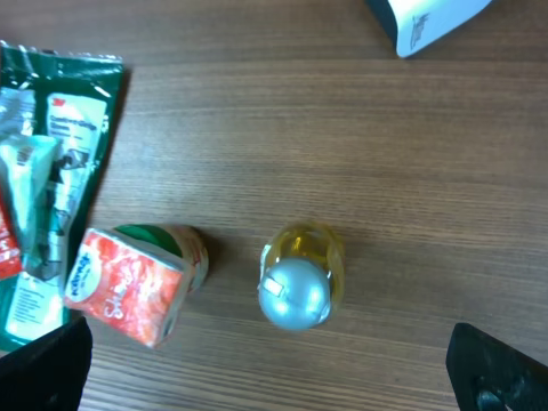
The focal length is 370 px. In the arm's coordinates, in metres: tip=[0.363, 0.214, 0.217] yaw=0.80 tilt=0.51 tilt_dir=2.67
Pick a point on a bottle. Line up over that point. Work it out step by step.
Bottle: at (301, 258)
Spot straight below the gripper: (293, 296)
Error right in the picture ≈ 0.002 m
Error up in the picture ≈ 0.015 m
Picture right, in the arm's axes = (cos(yaw), sin(yaw)) = (cos(0.80), sin(0.80)) = (0.697, 0.717)
Picture up, in the arm's axes = (-sin(yaw), cos(yaw)) = (-0.717, 0.697)
Move = error right · picture right + error up · picture up = 0.002 · (0.697, 0.717) + 0.015 · (-0.717, 0.697) = (-0.009, 0.012) m
Goal = tip + move = (0.363, 0.214) + (-0.009, 0.012) = (0.354, 0.226) m
Distance to move = √((-0.009)² + 0.012²) = 0.015 m
Lined up already (within 0.02 m)? 0.015 < 0.02, so yes
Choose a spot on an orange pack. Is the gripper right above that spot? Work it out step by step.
Orange pack: at (129, 279)
Spot straight below the gripper: (293, 296)
Error right in the picture ≈ -0.108 m
Error up in the picture ≈ -0.005 m (measured in the arm's xy plane; from this camera angle, the point appears above the landing spot)
Picture right, in the arm's axes = (cos(yaw), sin(yaw)) = (cos(0.80), sin(0.80)) = (0.697, 0.717)
Picture up, in the arm's axes = (-sin(yaw), cos(yaw)) = (-0.717, 0.697)
Move = error right · picture right + error up · picture up = -0.108 · (0.697, 0.717) + (-0.005) · (-0.717, 0.697) = (-0.072, -0.081) m
Goal = tip + move = (0.363, 0.214) + (-0.072, -0.081) = (0.291, 0.133) m
Distance to move = √((-0.072)² + (-0.081)²) = 0.108 m
Lined up (within 0.02 m)? 0.108 ≥ 0.02, so no
